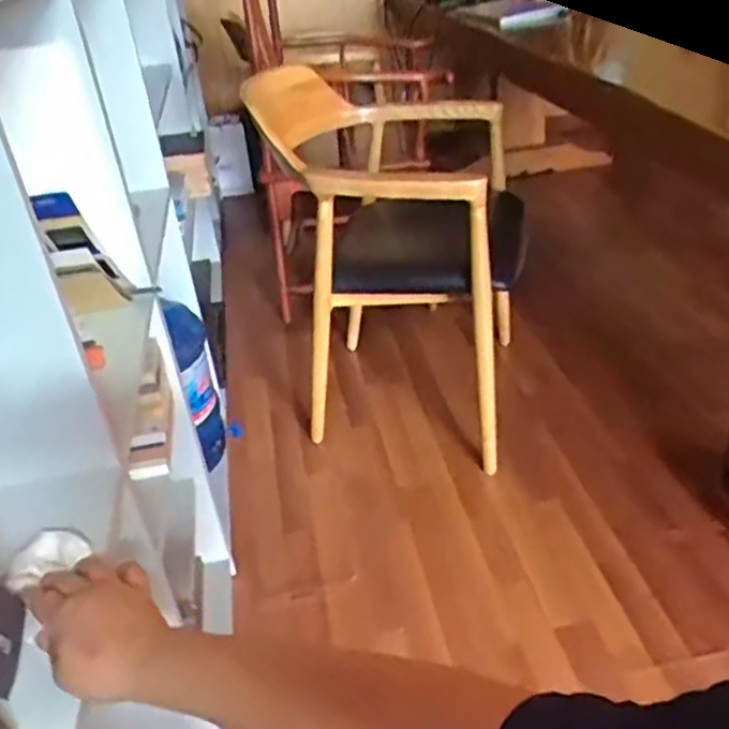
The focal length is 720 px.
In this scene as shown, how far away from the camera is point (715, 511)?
1.370 m

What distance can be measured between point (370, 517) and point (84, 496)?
2.720 feet

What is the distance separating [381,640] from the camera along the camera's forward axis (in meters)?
1.280

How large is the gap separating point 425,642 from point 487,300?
0.640 meters

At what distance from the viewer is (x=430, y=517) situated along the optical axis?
154.1 centimetres

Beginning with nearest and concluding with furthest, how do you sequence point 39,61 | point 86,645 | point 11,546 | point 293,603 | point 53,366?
1. point 86,645
2. point 53,366
3. point 11,546
4. point 39,61
5. point 293,603

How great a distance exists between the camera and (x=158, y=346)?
1.066 m

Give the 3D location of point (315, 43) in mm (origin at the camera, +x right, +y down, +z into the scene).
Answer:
(-173, -1141, 2547)

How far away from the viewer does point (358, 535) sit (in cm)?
141.8

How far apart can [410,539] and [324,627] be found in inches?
9.10

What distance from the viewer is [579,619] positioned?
1.263 meters

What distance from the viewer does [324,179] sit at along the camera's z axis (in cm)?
133.2

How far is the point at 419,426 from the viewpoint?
1682mm

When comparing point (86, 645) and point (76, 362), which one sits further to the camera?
point (76, 362)

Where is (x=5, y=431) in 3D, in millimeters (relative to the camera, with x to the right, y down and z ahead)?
(-332, 62, 663)

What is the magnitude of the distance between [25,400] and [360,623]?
839mm

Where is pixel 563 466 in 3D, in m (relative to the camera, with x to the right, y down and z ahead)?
(0.448, 0.230, 1.613)

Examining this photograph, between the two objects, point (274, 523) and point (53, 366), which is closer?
point (53, 366)

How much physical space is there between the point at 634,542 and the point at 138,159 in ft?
3.942

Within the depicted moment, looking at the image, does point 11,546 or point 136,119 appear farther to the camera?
point 136,119

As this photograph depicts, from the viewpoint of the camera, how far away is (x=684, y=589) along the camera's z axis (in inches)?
49.90

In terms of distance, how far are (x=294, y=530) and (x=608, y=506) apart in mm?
660

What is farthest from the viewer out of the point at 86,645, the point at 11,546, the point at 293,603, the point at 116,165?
the point at 293,603
